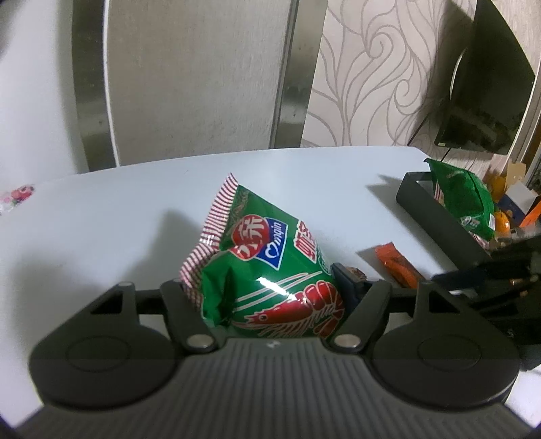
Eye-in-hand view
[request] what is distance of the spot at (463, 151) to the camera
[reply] 0.827 metres
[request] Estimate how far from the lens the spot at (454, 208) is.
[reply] 0.256 metres
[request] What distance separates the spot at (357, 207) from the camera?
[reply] 0.284 metres
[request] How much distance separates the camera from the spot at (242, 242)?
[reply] 0.113 metres
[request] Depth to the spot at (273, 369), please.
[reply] 0.051 metres
